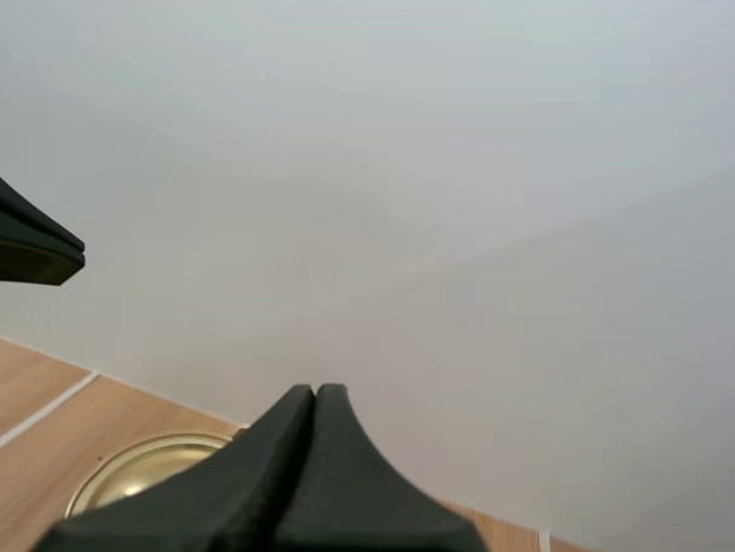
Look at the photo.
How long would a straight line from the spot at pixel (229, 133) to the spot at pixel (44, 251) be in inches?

11.7 in

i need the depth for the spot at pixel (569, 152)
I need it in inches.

15.6 in

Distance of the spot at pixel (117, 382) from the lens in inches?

24.9 in

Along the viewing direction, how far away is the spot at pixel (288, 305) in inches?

20.7 in

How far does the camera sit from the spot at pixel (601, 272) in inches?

16.8 in

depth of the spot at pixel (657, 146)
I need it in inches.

14.9 in

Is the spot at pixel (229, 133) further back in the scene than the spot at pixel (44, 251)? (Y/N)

Y

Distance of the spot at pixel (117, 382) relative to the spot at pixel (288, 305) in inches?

11.5 in

